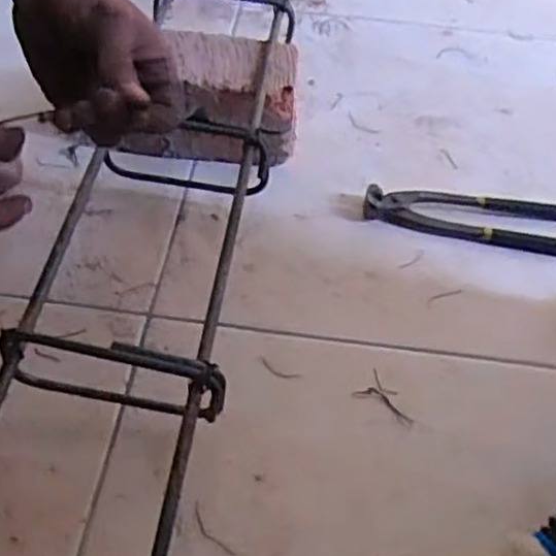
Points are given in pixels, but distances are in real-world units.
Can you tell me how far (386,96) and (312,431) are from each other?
1.444ft

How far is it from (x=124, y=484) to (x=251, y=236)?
0.25 meters

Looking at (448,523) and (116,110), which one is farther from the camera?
(448,523)

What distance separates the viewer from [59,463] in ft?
1.59

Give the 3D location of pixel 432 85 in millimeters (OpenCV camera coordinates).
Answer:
(180, -224, 838)

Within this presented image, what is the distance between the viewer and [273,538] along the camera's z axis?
0.47 m

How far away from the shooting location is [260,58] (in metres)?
0.68

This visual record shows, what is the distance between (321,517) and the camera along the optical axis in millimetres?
488

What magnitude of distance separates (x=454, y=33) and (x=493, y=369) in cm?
53.3

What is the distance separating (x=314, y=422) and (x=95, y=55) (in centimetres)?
30.0

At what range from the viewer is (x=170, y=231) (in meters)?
0.64

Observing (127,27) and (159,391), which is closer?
(127,27)

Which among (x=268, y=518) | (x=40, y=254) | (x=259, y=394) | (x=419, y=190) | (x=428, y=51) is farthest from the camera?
(x=428, y=51)

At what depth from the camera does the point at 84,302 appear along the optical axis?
1.913 feet

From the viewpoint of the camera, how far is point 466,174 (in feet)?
2.39

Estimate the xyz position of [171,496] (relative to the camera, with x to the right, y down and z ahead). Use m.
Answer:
(-0.057, 0.117, 0.399)

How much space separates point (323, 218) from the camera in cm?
67.2

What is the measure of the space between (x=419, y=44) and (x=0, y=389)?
2.254 ft

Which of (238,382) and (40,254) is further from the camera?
(40,254)

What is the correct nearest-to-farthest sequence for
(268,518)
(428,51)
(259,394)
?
(268,518), (259,394), (428,51)

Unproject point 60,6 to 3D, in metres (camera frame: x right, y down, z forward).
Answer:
(-0.118, -0.147, 0.385)

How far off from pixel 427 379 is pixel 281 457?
0.13 meters

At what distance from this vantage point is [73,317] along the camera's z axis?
0.56 meters
